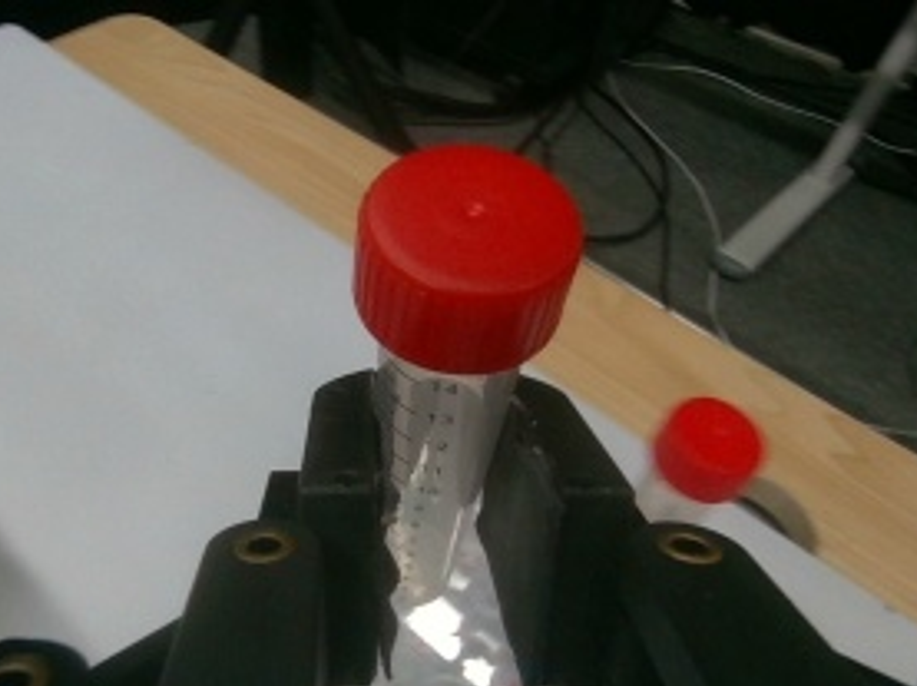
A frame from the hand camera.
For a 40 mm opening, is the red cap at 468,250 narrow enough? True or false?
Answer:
True
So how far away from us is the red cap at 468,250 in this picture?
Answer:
52 mm
